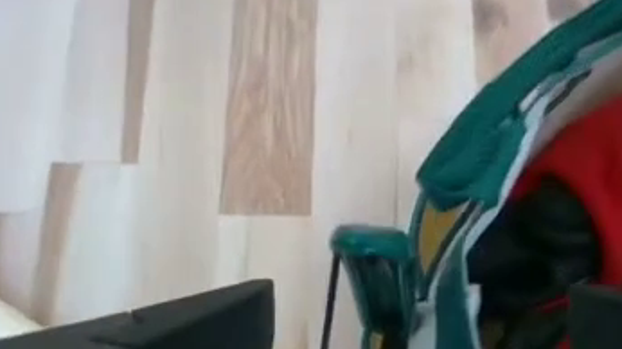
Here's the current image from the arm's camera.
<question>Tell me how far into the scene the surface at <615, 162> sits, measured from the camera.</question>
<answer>19.3 cm</answer>
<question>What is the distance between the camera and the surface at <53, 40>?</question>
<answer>33.6 cm</answer>
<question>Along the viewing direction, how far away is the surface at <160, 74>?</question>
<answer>32.6 cm</answer>
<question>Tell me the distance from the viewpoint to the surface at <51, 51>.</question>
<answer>33.4 cm</answer>
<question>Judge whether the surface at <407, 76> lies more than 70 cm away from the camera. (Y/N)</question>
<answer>N</answer>
